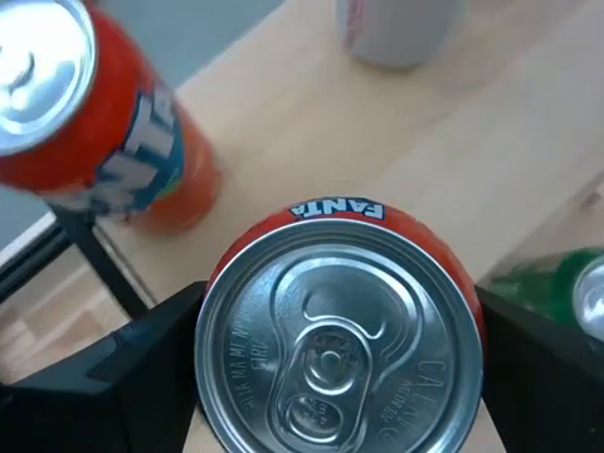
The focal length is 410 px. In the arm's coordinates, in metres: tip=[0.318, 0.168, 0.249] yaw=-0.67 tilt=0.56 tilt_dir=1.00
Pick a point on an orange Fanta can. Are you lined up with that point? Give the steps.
Orange Fanta can: pixel (339, 340)
Where the gripper would land: (335, 301)
Gap right in the image ≈ 0.000 m
Gap up in the image ≈ -0.009 m
Image right, in the arm's axes = (cos(yaw), sin(yaw)) = (cos(-0.67), sin(-0.67)) = (0.784, -0.621)
Image up, in the arm's axes = (-sin(yaw), cos(yaw)) = (0.621, 0.784)
Move = gap right × image right + gap up × image up = 0.000 × (0.784, -0.621) + (-0.009) × (0.621, 0.784) = (-0.006, -0.007) m
Goal = tip + move = (0.318, 0.168) + (-0.006, -0.007) = (0.312, 0.161) m
Length of the move = √((-0.006)² + (-0.007)²) = 0.009 m
Lined up (within 0.02 m)? 0.009 < 0.02, so yes
